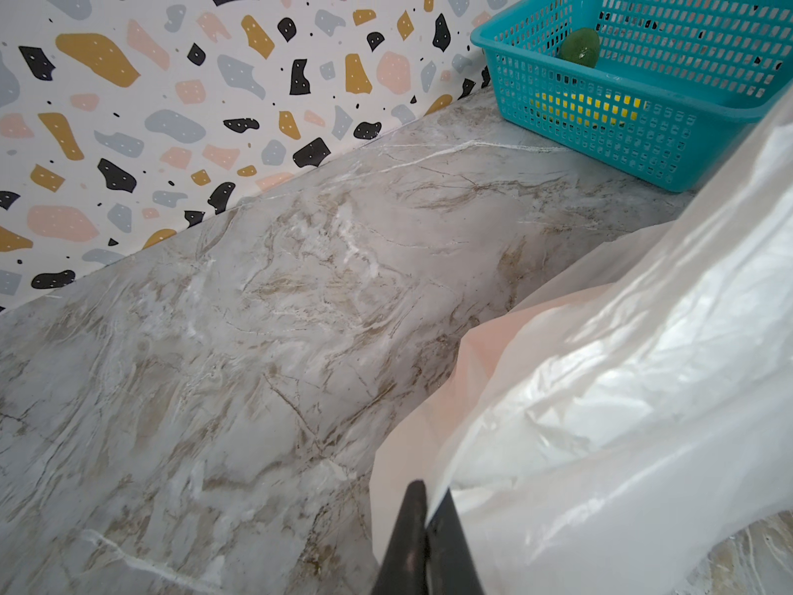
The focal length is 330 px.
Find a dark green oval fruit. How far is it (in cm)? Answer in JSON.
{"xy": [582, 44], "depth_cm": 48.6}
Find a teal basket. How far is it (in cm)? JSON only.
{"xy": [697, 63], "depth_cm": 45.3}
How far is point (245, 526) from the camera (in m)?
0.266
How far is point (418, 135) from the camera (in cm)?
52.5
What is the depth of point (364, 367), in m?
0.324
